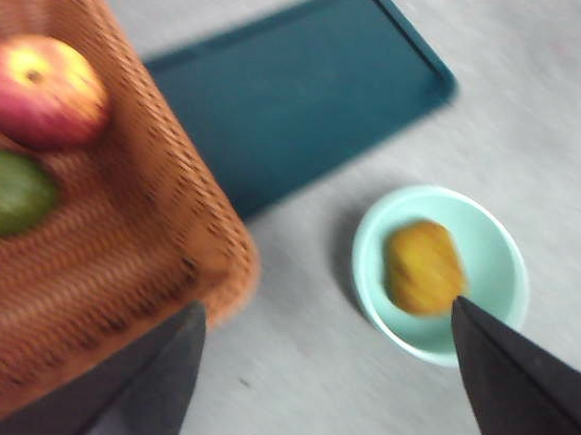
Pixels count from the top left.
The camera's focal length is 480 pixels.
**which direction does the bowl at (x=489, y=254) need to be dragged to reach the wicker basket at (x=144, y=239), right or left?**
left

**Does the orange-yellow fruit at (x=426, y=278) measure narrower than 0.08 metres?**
yes

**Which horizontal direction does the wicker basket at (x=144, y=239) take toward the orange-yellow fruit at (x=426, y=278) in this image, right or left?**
right

